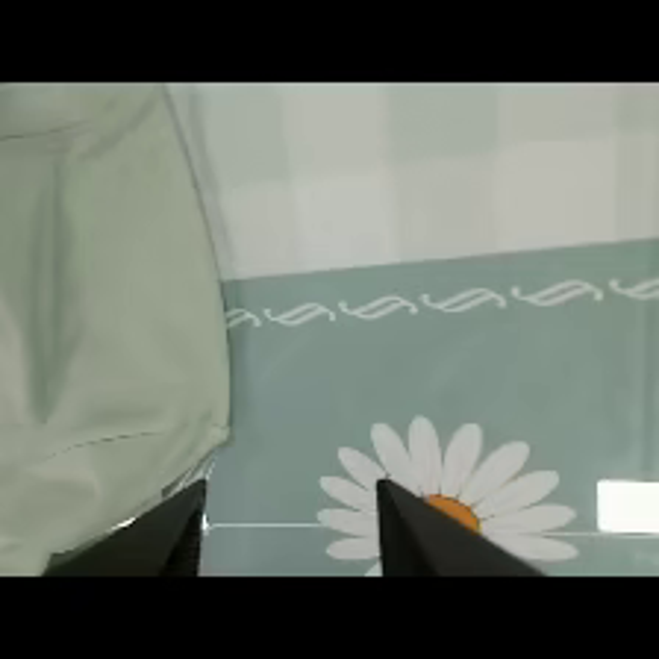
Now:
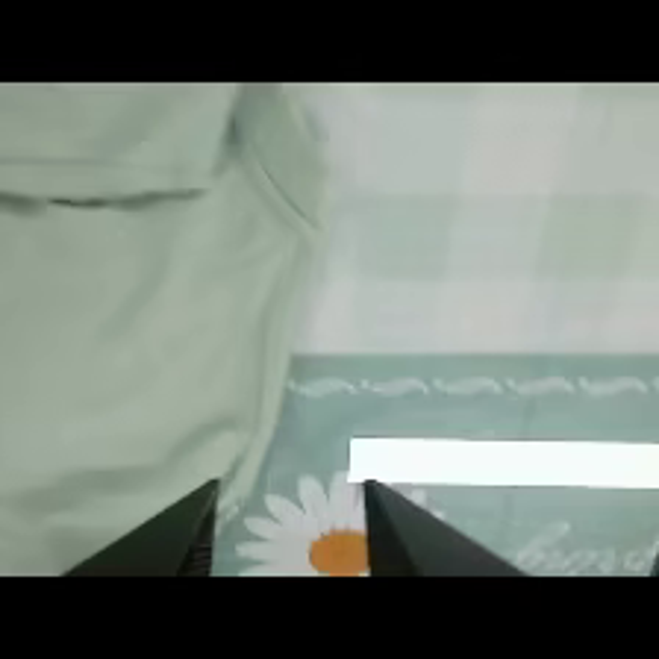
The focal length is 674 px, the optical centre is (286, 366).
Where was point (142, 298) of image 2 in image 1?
[187, 222]
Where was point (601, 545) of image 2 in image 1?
out of view
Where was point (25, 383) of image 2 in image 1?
[97, 323]
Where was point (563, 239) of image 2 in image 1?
out of view
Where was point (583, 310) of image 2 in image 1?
out of view
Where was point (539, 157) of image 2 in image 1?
out of view
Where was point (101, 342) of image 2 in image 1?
[157, 275]
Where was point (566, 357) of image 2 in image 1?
out of view
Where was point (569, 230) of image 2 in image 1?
out of view
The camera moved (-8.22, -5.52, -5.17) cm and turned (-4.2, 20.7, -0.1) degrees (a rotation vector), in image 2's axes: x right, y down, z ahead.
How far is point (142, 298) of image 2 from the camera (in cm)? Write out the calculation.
Same point in image 1: (187, 222)
Lens distortion: small
Without the rotation = (187, 222) rotated by (4.2, -20.7, 0.1) degrees = (-93, 145)
Shift in x = -93 - 142 = -235 px
Pixels from centre = -93 - 286 = -379 px
Depth = (focal length × move right - pixels from centre × move ahead) / shift = (674 × (-8.22) - (-379) × (-5.17)) / (-235) = (-5540.28 - 1959.43) / (-235) = -7499.71 / (-235) = 31.9 cm
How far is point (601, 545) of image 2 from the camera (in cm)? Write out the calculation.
Same point in image 1: out of view, so can't triangulate
Depth by eye ≈ 41.6 cm
